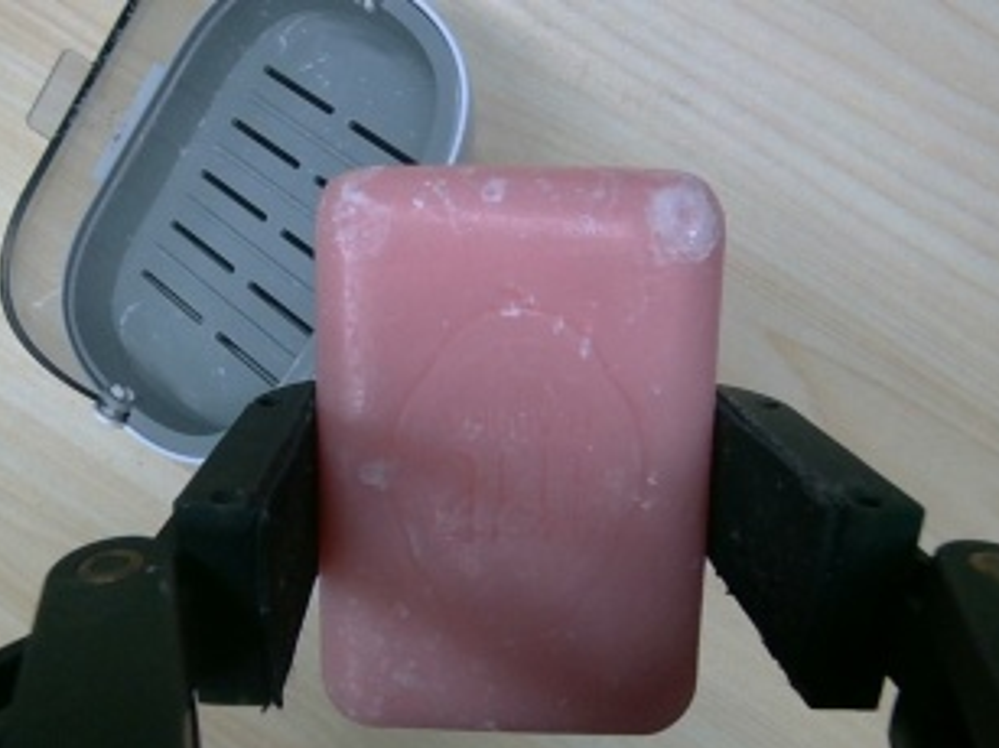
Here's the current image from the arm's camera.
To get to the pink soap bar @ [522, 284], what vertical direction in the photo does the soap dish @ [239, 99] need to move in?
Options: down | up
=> down
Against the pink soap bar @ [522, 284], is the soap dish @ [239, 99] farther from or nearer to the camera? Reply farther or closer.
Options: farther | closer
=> farther
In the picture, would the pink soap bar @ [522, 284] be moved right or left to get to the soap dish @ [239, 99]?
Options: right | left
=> left
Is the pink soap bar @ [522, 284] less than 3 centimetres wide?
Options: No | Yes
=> No
